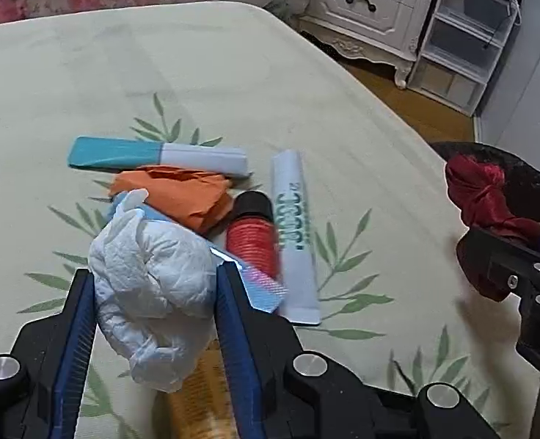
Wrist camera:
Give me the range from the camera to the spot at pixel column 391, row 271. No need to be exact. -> About 0.22 metres.
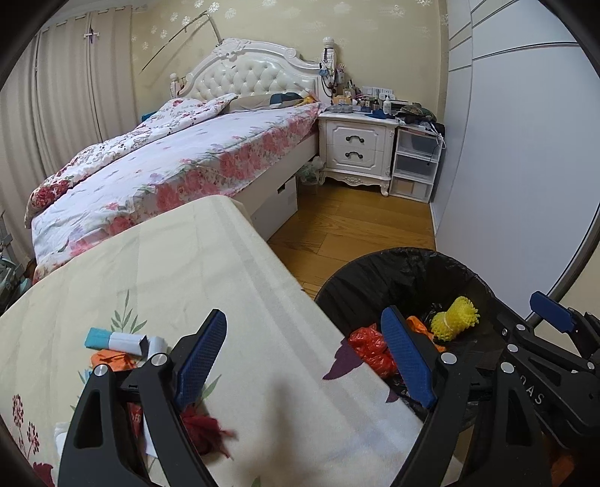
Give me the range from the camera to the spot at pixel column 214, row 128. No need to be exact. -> About 0.98 metres.
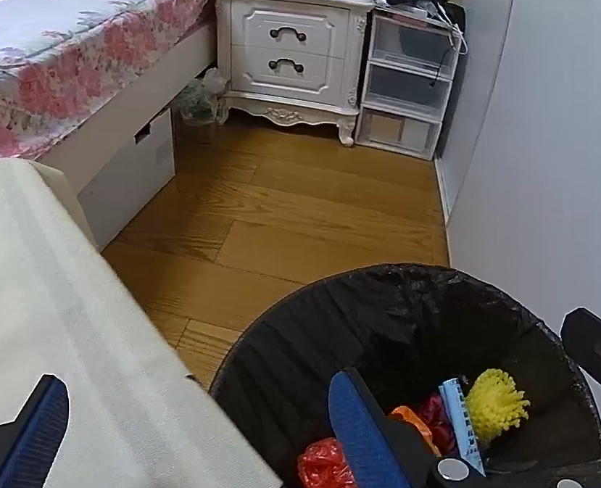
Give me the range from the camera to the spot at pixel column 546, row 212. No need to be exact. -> About 0.68 metres.
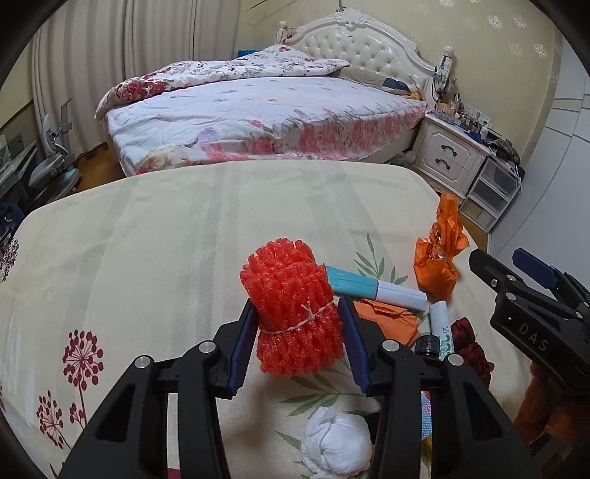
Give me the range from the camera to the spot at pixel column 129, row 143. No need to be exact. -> About 0.40 metres.
